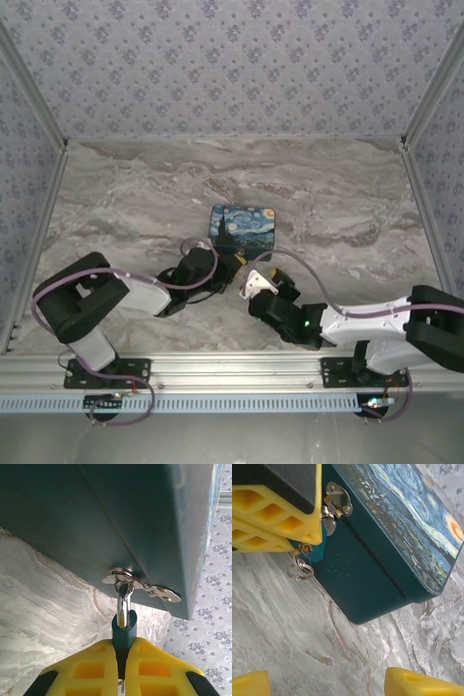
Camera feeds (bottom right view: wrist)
How far does the arm still need to advance before the fingertips are even with the padlock at x=318, y=547? [cm] Don't use digits. five centimetres
Please give the horizontal and the vertical move that line up the jaws with the padlock at x=318, y=547. [cm] Don't use digits. left by zero centimetres / up by five centimetres
